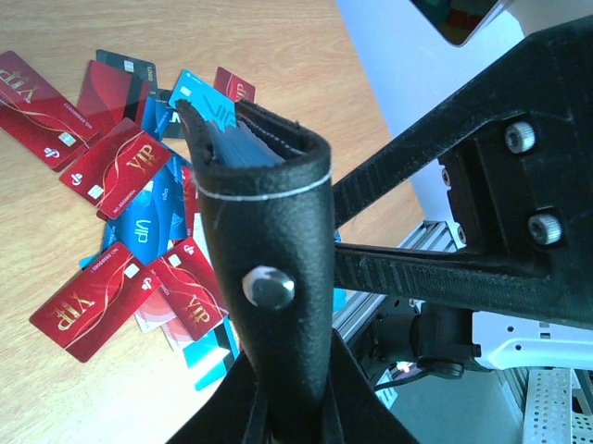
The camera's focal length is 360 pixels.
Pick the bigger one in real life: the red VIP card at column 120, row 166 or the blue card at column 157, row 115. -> The red VIP card
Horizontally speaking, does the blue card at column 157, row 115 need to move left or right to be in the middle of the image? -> Right
